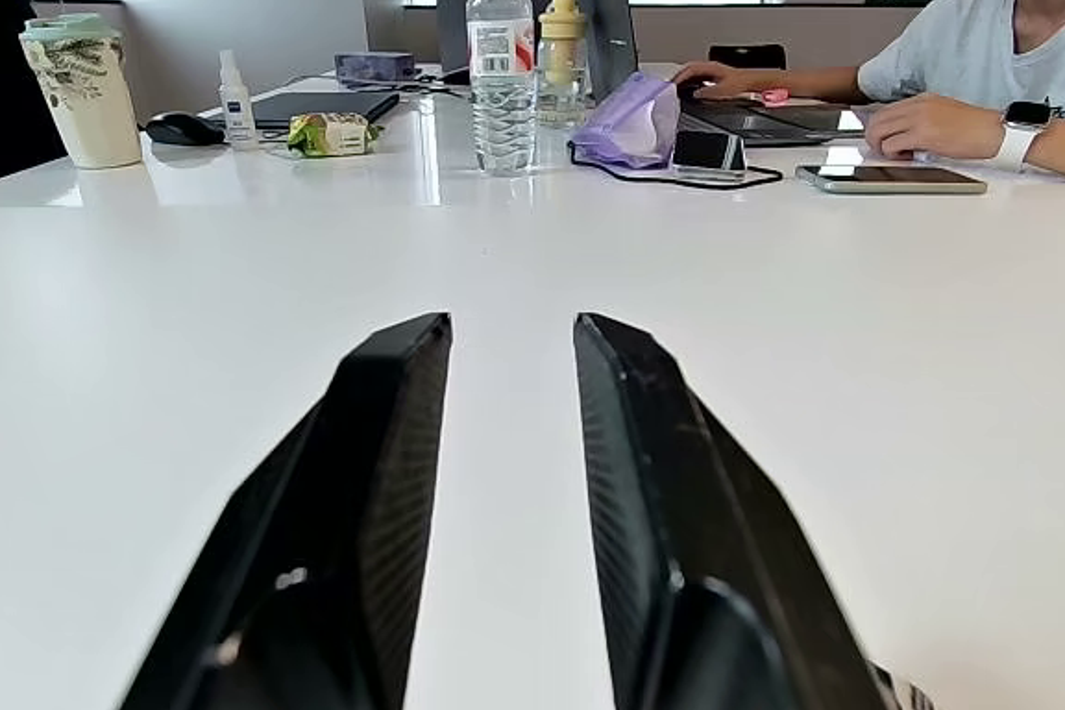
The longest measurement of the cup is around 6.1 inches.
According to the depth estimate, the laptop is 30.1 inches from the camera.
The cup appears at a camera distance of 22.4 inches.
